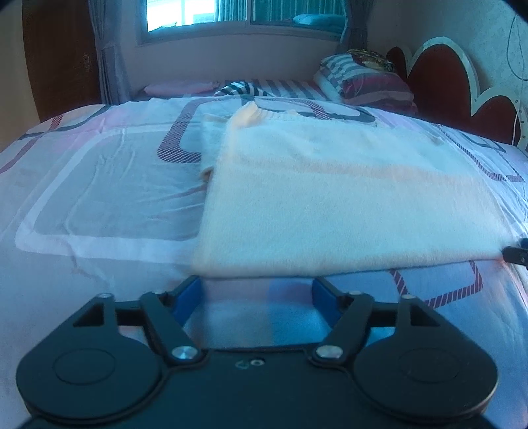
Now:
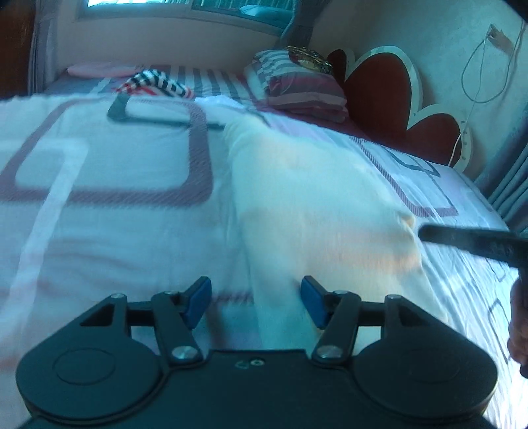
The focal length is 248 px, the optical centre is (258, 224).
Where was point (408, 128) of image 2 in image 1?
[472, 114]
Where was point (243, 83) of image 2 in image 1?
[316, 89]
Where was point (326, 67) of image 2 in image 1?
[389, 65]
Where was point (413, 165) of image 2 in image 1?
[483, 143]
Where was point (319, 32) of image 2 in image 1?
[373, 32]
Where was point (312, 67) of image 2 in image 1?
[376, 67]
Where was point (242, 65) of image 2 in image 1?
[311, 72]
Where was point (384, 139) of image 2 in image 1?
[453, 128]
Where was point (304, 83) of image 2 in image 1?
[374, 83]
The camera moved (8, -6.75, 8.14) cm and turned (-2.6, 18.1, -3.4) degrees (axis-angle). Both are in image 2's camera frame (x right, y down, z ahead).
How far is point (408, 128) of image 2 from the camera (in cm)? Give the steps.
In image 1: (472, 114)
Lens distortion: too large to triangulate
Depth by eye ≈ 104.8 cm
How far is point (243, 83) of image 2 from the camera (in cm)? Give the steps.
In image 1: (316, 89)
Lens distortion: too large to triangulate
Depth by eye ≈ 140.9 cm
